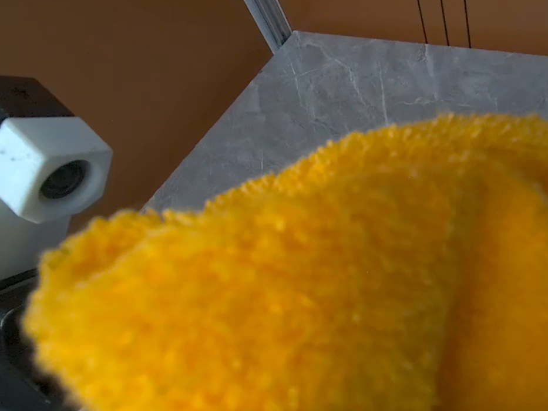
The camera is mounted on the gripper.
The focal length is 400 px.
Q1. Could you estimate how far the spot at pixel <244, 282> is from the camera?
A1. The spot at pixel <244, 282> sits about 5.5 centimetres away.

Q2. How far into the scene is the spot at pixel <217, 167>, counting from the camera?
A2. About 68.6 centimetres.

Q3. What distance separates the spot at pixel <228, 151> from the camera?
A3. 69.8 centimetres, roughly.

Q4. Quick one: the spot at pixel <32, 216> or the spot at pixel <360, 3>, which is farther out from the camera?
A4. The spot at pixel <360, 3>, I'd say.

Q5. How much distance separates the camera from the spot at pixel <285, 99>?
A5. I'd say 70.1 centimetres.

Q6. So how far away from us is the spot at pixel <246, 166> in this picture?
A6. Roughly 64.9 centimetres.

